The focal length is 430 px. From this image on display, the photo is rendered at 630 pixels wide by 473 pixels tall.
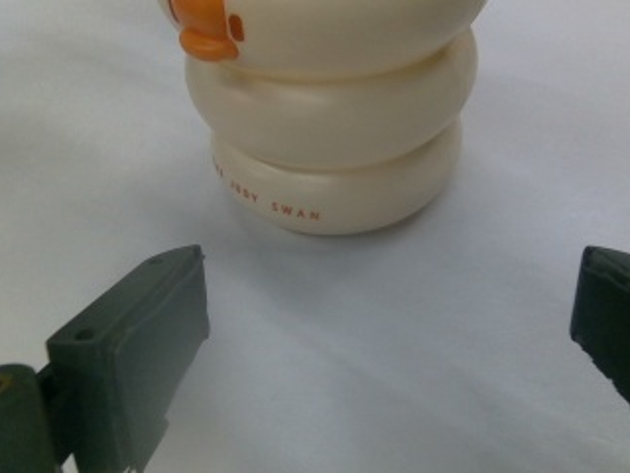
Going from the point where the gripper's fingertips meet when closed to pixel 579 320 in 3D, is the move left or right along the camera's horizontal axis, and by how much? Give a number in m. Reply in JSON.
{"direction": "right", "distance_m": 0.038}

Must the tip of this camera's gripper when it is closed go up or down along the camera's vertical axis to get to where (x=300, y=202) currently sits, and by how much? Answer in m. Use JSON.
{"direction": "up", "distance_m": 0.018}

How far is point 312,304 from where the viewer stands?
0.147 metres

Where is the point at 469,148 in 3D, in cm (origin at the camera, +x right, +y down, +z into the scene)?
(7.2, -4.1, 19.3)

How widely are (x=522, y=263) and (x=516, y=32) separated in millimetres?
186

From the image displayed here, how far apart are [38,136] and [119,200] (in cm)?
7.5

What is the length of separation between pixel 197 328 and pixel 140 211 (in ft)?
0.354

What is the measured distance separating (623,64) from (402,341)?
21.8 centimetres

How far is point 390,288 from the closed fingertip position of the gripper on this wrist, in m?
0.039

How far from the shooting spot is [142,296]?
7.4 centimetres

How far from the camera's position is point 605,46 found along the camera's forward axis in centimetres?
24.2

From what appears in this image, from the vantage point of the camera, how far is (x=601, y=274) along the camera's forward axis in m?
0.079

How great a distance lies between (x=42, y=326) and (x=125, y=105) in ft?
0.441

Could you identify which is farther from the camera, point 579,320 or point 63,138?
point 63,138

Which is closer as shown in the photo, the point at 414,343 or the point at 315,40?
the point at 315,40

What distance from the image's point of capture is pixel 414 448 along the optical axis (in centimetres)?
11.4

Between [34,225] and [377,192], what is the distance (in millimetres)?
143

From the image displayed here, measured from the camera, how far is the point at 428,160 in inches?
5.73

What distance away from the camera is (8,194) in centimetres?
20.0

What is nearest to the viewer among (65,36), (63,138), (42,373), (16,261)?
(42,373)

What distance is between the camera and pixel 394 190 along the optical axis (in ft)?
0.471

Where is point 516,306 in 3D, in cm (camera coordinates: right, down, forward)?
(6.8, 2.3, 13.8)

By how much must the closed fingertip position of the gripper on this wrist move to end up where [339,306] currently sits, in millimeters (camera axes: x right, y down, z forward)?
(-9, 17, 34)

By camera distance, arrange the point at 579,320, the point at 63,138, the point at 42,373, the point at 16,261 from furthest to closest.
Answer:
the point at 63,138, the point at 16,261, the point at 579,320, the point at 42,373

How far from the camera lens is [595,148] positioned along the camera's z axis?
7.29 inches

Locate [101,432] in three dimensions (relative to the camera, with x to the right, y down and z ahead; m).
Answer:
(-0.030, 0.028, 0.063)
